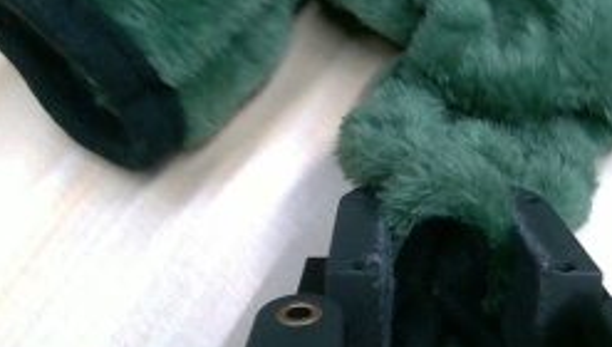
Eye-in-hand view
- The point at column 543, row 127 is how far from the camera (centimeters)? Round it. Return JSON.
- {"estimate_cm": 11}
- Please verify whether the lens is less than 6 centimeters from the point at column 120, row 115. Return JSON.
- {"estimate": false}
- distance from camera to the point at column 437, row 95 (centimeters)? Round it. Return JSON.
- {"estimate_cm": 11}
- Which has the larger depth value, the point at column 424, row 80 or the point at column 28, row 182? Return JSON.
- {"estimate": "point at column 28, row 182"}
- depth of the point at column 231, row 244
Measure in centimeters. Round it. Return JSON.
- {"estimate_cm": 12}
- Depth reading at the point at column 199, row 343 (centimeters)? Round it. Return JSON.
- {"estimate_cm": 11}
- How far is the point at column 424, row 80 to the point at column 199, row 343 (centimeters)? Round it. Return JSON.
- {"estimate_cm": 7}
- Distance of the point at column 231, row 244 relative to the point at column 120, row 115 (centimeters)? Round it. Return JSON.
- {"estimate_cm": 3}
